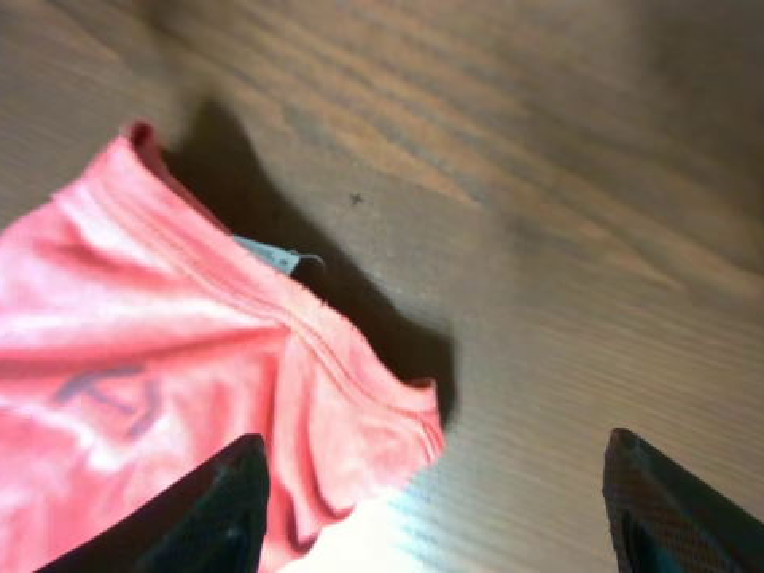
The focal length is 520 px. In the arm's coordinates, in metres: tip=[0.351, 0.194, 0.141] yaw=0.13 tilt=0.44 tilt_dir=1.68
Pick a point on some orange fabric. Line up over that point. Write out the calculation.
Orange fabric: at (131, 347)
Going straight down, the gripper lands at: (432, 360)
Error right in the picture ≈ -0.136 m
Error up in the picture ≈ 0.008 m
Picture right, in the arm's axes = (cos(yaw), sin(yaw)) = (cos(0.13), sin(0.13)) = (0.992, 0.130)
Picture up, in the arm's axes = (-sin(yaw), cos(yaw)) = (-0.130, 0.992)
Move = error right × picture right + error up × picture up = -0.136 × (0.992, 0.130) + 0.008 × (-0.130, 0.992) = (-0.136, -0.010) m
Target = tip + move = (0.351, 0.194) + (-0.136, -0.010) = (0.215, 0.184) m
Length of the move = √((-0.136)² + (-0.010)²) = 0.136 m
Lined up already (within 0.02 m)? 0.136 ≥ 0.02, so no
